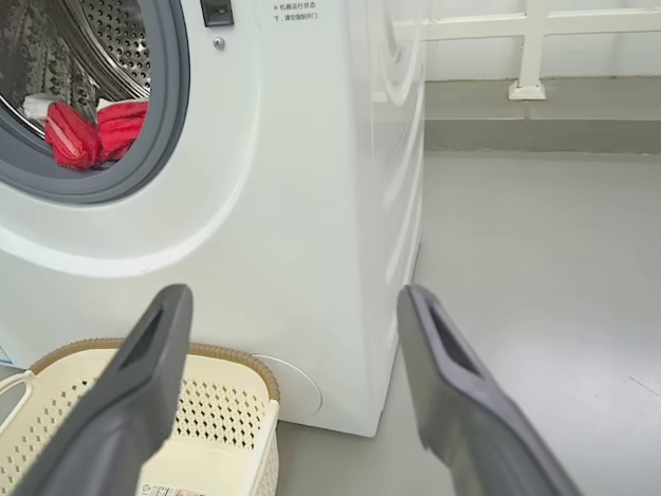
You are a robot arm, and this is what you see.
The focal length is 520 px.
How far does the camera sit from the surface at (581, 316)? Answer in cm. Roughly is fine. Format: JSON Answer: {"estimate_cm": 70}
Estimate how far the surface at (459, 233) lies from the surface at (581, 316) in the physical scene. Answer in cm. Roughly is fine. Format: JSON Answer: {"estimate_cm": 23}
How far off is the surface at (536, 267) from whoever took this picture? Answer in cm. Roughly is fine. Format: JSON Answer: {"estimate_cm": 79}
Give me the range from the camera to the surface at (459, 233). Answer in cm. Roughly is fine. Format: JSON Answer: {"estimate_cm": 87}
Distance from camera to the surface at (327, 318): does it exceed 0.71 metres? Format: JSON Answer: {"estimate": false}
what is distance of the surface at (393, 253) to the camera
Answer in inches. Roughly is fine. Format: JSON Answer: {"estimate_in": 22}
